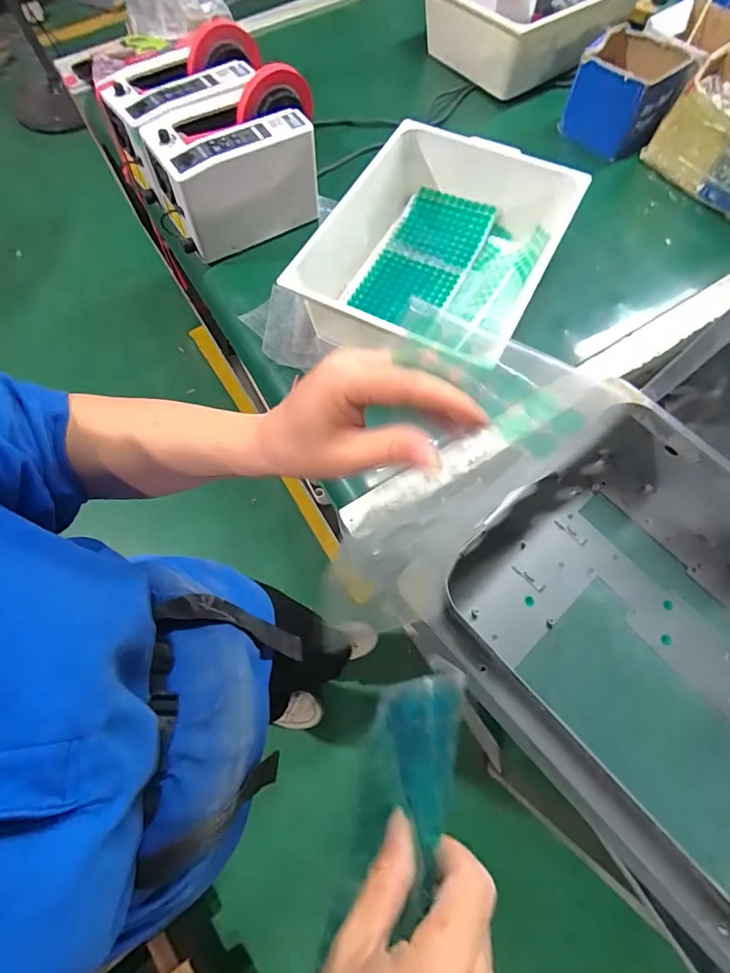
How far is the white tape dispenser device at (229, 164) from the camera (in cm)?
69.0
